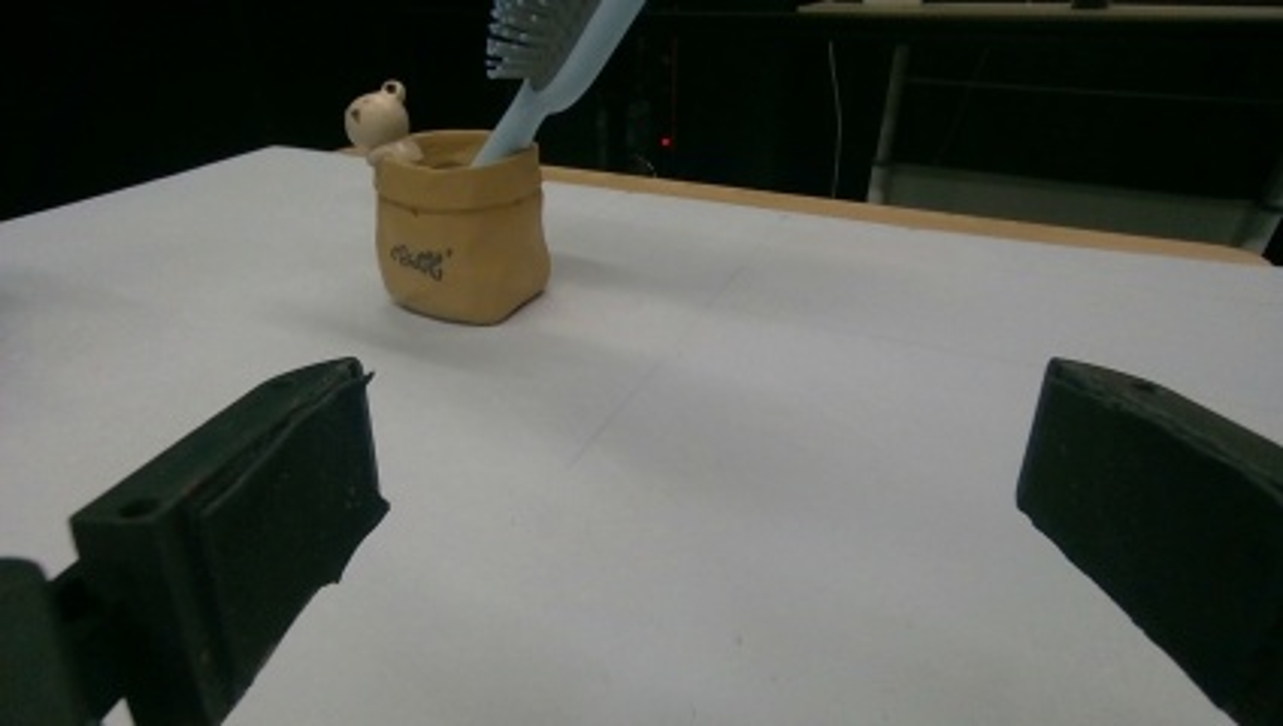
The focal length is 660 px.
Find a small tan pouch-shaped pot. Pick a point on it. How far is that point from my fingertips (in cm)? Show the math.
Where the fingertips would meet: at (692, 401), depth ~ 11.2 cm
Small tan pouch-shaped pot: at (464, 264), depth ~ 30.0 cm
Ahead = object depth - fingertip depth = 30.0 - 11.2 = 18.8 cm
Right of the fingertips ~ -8.9 cm
Down from the fingertips ~ -5.1 cm
Straight-line distance = sqrt(ahead**2 + right**2 + down**2) = sqrt(18.8**2 + (-8.9)**2 + (-5.1)**2) = 21.4 cm
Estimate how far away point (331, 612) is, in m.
0.180
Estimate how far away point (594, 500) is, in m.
0.215
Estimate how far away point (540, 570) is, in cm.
19.0
